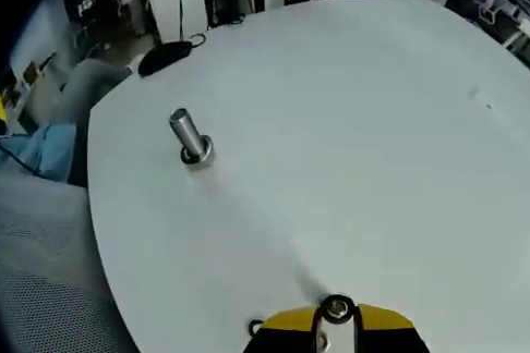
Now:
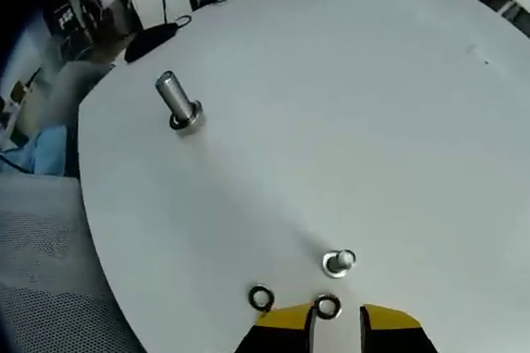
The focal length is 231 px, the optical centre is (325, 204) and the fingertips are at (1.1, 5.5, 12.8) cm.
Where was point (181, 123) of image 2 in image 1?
[192, 158]
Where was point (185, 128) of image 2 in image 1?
[196, 163]
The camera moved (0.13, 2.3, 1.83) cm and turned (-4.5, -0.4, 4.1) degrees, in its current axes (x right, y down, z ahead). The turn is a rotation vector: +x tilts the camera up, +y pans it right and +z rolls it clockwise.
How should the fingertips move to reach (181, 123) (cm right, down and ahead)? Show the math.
In image 1: (192, 158)
Lens distortion: too large to triangulate
Depth ≈ 17.1 cm
Right of the camera ≈ -13.2 cm
Down from the camera ≈ -7.4 cm
Offset = (right, down, depth) − fingertips = (-13.2, -7.4, 17.1) − (1.1, 5.5, 12.8) = (-14.3, -12.9, 4.3) cm
Between the fingers? no
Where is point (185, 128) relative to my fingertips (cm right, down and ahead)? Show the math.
In image 1: (196, 163)
Lens distortion: too large to triangulate
Depth ≈ 17.1 cm
Right of the camera ≈ -12.6 cm
Down from the camera ≈ -6.9 cm
Offset = (right, down, depth) − fingertips = (-12.6, -6.9, 17.1) − (1.1, 5.5, 12.8) = (-13.7, -12.4, 4.3) cm
Between the fingers? no
